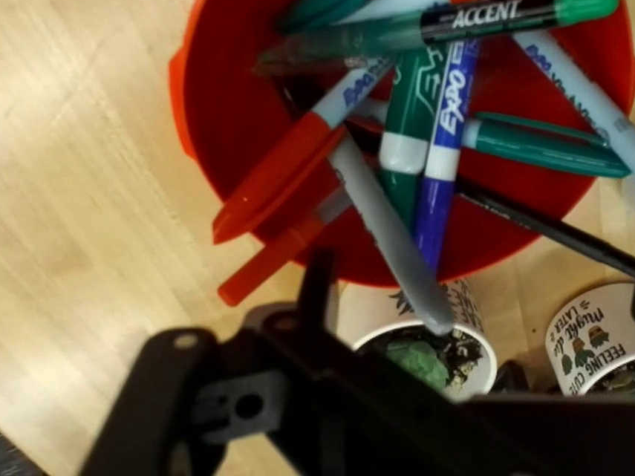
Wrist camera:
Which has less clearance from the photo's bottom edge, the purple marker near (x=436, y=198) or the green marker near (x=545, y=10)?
the purple marker

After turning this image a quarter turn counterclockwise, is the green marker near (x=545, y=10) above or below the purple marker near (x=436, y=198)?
above

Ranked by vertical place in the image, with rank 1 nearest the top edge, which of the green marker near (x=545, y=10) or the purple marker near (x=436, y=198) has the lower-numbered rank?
the green marker

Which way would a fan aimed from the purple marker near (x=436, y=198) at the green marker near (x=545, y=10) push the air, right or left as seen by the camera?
right

